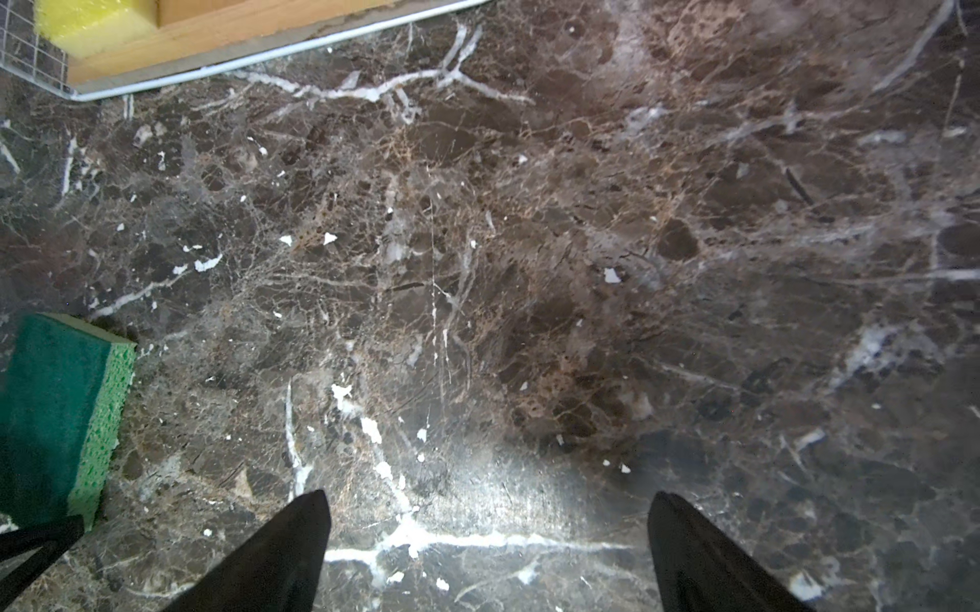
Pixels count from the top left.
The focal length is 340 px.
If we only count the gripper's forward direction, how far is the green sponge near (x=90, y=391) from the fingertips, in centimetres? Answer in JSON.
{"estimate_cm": 9.9}
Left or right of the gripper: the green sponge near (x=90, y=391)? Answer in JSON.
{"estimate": "left"}
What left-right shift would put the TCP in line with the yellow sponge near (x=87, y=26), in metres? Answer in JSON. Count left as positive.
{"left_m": 0.241}
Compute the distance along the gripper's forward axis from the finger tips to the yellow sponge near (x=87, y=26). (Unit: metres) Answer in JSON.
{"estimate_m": 0.192}
